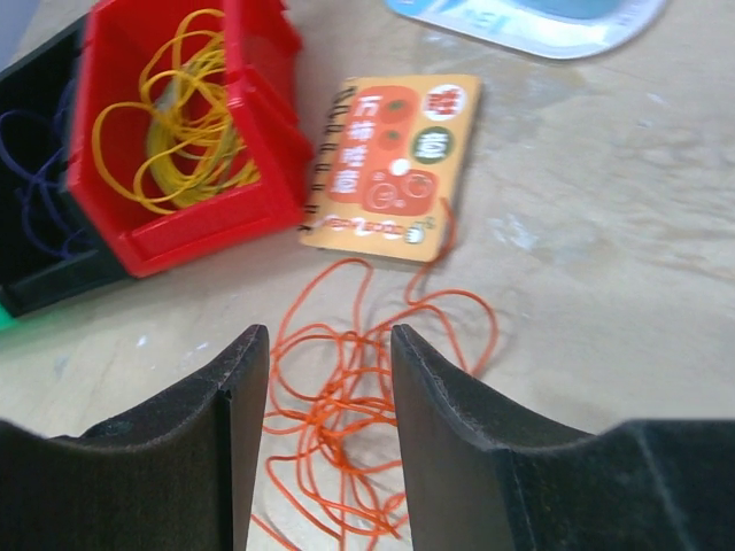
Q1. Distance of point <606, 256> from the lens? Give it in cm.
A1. approximately 21.8 cm

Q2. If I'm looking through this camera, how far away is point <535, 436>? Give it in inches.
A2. approximately 2.7 in

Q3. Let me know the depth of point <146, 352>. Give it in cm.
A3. approximately 31.7 cm

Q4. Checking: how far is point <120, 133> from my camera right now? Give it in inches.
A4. approximately 12.0 in

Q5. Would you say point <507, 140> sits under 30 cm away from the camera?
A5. yes

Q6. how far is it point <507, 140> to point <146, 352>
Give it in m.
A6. approximately 0.253 m

